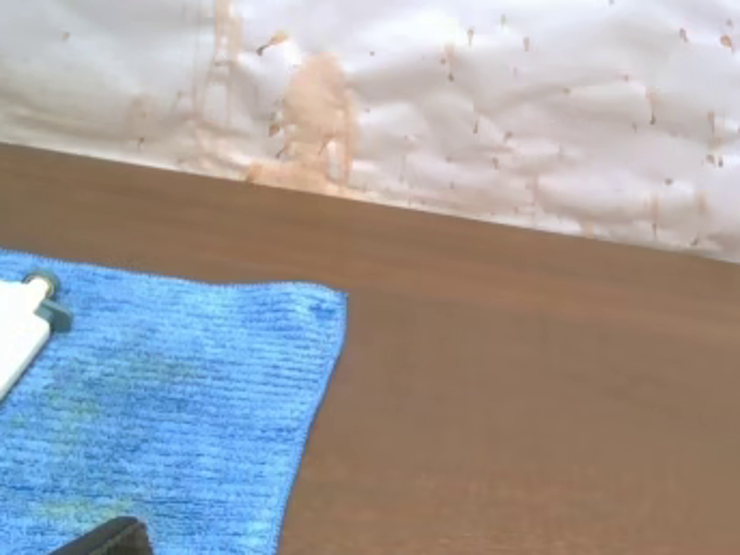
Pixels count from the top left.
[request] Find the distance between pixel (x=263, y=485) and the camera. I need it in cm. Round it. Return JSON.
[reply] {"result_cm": 33}
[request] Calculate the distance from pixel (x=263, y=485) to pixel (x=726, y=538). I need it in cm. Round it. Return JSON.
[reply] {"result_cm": 22}
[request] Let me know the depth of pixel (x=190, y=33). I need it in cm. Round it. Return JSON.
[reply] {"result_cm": 61}
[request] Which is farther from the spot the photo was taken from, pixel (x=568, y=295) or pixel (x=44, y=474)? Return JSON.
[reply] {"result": "pixel (x=568, y=295)"}
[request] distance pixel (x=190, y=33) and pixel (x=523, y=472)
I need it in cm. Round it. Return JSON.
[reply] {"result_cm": 45}
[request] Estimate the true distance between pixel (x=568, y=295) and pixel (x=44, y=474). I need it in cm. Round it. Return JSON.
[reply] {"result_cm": 36}
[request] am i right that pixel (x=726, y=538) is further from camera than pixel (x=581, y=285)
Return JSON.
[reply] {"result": false}
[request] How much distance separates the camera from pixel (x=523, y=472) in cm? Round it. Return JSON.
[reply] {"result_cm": 35}
